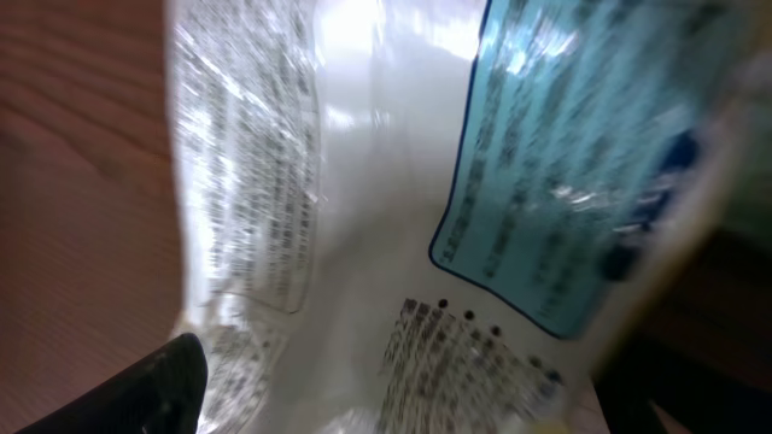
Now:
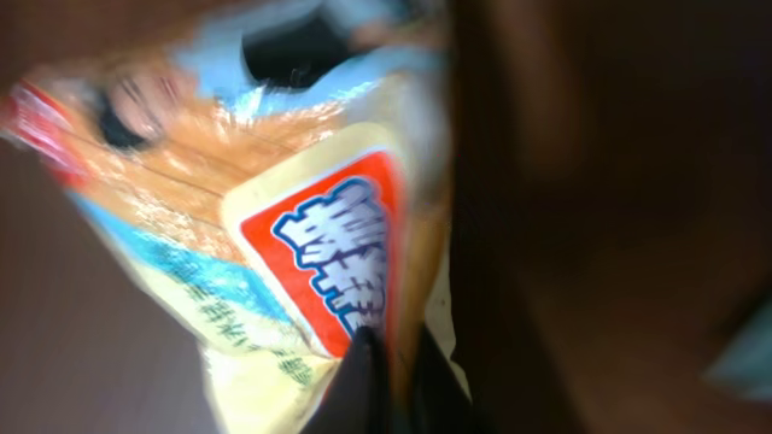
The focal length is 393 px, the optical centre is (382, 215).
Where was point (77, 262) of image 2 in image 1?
[45, 236]
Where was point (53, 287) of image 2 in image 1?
[36, 258]
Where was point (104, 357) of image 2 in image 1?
[68, 301]
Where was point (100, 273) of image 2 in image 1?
[57, 239]
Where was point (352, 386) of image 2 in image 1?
on the gripper
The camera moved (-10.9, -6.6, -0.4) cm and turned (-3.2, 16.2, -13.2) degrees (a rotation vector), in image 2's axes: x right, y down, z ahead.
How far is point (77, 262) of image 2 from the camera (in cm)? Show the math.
Same point in image 1: (45, 236)
Lens distortion: small
With the camera's turn undone = (45, 236) rotated by (3.2, -16.2, 13.2) degrees = (-211, 94)
Parallax in x = -211 − 77 = -288 px
Pixels from centre = -211 − 382 = -593 px
Depth = (focal length × move right − pixels from centre × move ahead) ÷ parallax = (393 × (-10.9) − (-593) × (-0.4)) ÷ (-288) = (-4283.7 − 237.2) ÷ (-288) = -4520.9 ÷ (-288) = 15.7 cm
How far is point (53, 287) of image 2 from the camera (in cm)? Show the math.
Same point in image 1: (36, 258)
Lens distortion: small
With the camera's turn undone = (36, 258) rotated by (3.2, -16.2, 13.2) degrees = (-235, 120)
Parallax in x = -235 − 53 = -288 px
Pixels from centre = -235 − 382 = -617 px
Depth = (focal length × move right − pixels from centre × move ahead) ÷ parallax = (393 × (-10.9) − (-617) × (-0.4)) ÷ (-288) = (-4283.7 − 246.8) ÷ (-288) = -4530.5 ÷ (-288) = 15.7 cm
